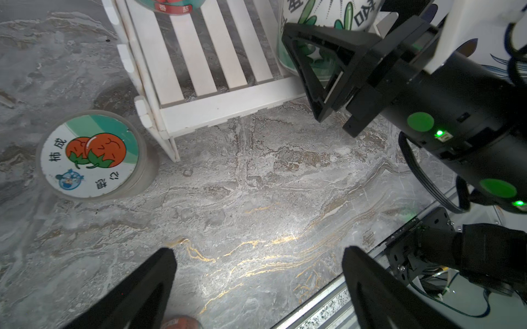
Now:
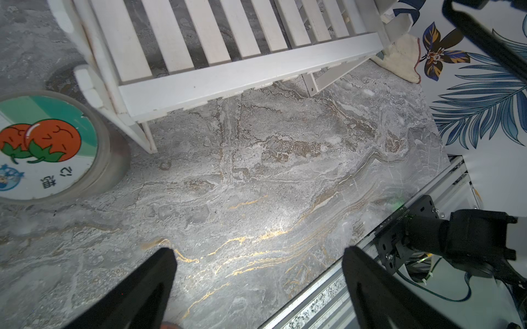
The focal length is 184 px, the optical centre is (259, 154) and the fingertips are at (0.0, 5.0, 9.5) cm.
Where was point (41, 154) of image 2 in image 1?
[96, 161]
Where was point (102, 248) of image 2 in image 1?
[133, 244]
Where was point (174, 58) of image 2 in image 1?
[202, 84]
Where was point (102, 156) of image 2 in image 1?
[141, 164]
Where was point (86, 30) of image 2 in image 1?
[138, 67]
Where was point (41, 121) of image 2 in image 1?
[97, 135]
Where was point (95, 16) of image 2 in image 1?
[142, 54]
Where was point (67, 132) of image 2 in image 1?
[116, 143]
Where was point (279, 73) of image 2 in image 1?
[288, 95]
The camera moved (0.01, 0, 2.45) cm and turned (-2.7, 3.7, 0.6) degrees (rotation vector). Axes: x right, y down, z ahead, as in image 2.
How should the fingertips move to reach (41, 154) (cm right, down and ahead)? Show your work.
In image 1: (96, 161)
Lens distortion: small
Corrected for the turn = (96, 161) rotated by (2.7, -3.7, -0.6) degrees = (74, 154)
Parallax in x = 74 - 41 = 33 px
Pixels from centre = 74 - 259 = -185 px
Depth = (focal length * move right - pixels from centre * move ahead) / parallax = (184 * 0.01 - (-185) * 2.45) / 33 = (1.84 - (-453.25)) / 33 = 455.09 / 33 = 13.8 cm
Right of the camera = (x - centre x) * depth / focal length = (41 - 259) * 13.8 / 184 = -16.4 cm
Down from the camera = (y - centre y) * depth / focal length = (154 - 154) * 13.8 / 184 = 0.0 cm
From the fingertips = (right, down, depth) - fingertips = (-16.4, 0.0, 13.8) - (0.0, 5.0, 9.5) = (-16.4, -5.0, 4.3) cm
Is that point where the fingertips would close? no
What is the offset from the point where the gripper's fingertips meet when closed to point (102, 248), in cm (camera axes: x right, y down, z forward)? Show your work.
In image 1: (133, 244)
Lens distortion: small
Corrected for the turn = (133, 244) rotated by (2.7, -3.7, -0.6) degrees = (119, 239)
Parallax in x = 119 - 102 = 17 px
Pixels from centre = 119 - 259 = -140 px
Depth = (focal length * move right - pixels from centre * move ahead) / parallax = (184 * 0.01 - (-140) * 2.45) / 17 = (1.84 - (-343)) / 17 = 344.84 / 17 = 20.3 cm
Right of the camera ≈ -17.3 cm
Down from the camera ≈ 9.7 cm
From the fingertips = (right, down, depth) - fingertips = (-17.3, 9.7, 20.3) - (0.0, 5.0, 9.5) = (-17.3, 4.7, 10.8) cm
Is that point where the fingertips would close? no
